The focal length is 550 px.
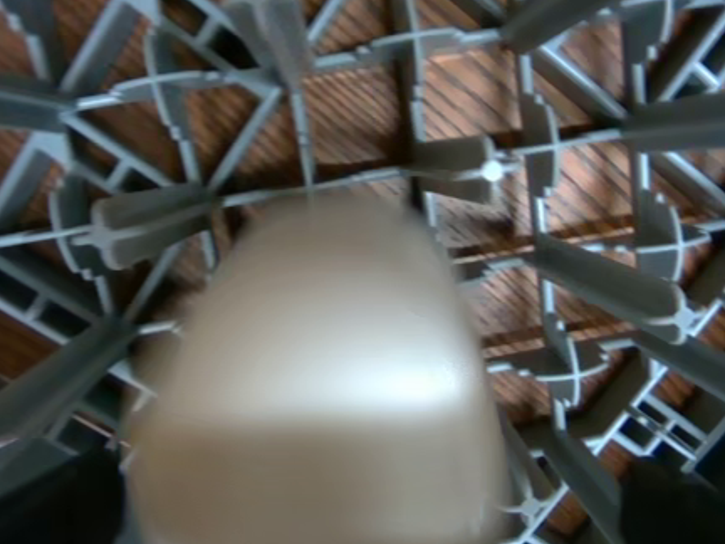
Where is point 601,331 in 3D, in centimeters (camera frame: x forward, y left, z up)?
(20.0, -8.9, -2.2)

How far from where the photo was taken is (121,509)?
0.314 feet

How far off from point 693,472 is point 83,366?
216 mm

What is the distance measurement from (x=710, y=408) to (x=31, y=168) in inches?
10.11

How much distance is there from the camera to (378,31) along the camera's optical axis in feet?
0.584

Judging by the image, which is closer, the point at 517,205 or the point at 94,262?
the point at 94,262

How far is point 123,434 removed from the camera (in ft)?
0.614

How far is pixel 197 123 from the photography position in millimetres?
182

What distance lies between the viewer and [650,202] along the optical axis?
0.177 m

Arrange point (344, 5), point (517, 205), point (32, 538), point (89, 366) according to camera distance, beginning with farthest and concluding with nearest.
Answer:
point (517, 205) > point (344, 5) > point (89, 366) > point (32, 538)

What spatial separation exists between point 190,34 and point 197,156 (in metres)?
0.037

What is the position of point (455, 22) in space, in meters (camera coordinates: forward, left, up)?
(0.176, -0.030, 0.080)

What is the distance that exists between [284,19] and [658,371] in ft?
0.571

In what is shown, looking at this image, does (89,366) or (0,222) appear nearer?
(89,366)

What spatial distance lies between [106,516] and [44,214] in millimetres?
129

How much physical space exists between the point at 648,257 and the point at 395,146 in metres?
0.091

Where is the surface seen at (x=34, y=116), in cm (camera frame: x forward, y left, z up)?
(15.8, 9.4, 4.4)

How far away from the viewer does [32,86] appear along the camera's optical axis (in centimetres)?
15.5

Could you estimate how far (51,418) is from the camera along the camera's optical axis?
131 millimetres

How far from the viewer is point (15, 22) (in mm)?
153

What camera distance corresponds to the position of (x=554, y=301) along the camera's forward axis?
0.203 m

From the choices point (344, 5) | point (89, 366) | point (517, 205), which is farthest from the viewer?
point (517, 205)
